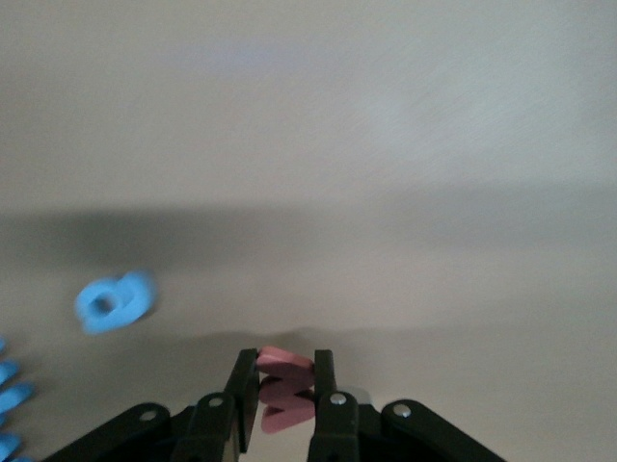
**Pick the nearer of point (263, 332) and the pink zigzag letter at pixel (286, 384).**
The pink zigzag letter at pixel (286, 384)

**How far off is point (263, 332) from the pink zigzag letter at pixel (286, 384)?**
0.04 metres

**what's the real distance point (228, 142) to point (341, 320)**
0.10 metres

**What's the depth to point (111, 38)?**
0.17 metres

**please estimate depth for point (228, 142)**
0.17 metres

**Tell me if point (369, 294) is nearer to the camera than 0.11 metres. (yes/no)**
No

